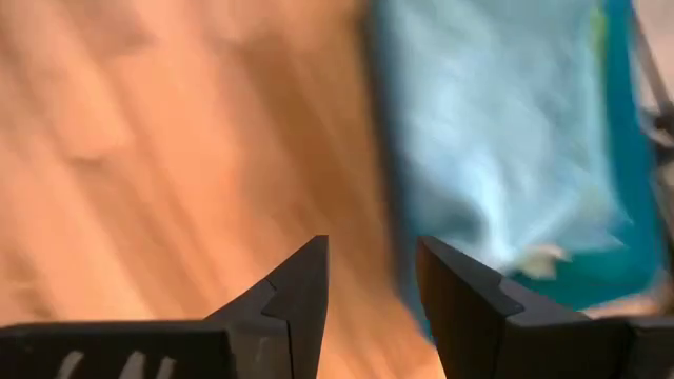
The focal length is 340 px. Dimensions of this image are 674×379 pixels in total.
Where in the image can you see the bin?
(506, 137)

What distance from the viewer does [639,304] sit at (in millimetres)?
317

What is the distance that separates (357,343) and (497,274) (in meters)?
0.209

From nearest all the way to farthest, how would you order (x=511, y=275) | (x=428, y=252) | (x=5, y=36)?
(x=428, y=252)
(x=5, y=36)
(x=511, y=275)

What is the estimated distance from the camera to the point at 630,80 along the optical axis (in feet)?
0.973

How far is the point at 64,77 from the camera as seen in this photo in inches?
8.46

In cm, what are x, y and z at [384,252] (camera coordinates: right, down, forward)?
(3.3, 4.7, 26.6)

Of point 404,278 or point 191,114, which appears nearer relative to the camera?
point 191,114

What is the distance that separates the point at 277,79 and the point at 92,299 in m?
0.191

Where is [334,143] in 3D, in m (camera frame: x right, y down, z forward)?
(-0.006, -0.036, 0.256)

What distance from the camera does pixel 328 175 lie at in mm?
255

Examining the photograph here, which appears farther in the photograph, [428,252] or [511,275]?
[511,275]

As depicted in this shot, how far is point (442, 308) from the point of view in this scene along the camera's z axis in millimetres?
84

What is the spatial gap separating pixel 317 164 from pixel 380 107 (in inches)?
2.63

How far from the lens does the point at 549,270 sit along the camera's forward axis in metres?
0.280

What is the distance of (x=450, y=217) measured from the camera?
26.0 cm

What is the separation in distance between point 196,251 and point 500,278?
20.9 centimetres

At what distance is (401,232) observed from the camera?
0.263 metres
